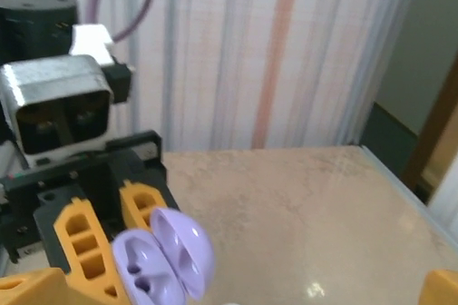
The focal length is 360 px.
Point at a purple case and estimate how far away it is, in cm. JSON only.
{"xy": [165, 263], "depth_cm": 16.5}
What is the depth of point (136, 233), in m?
0.173
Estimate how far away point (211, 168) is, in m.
0.735
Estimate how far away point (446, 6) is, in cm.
244.2
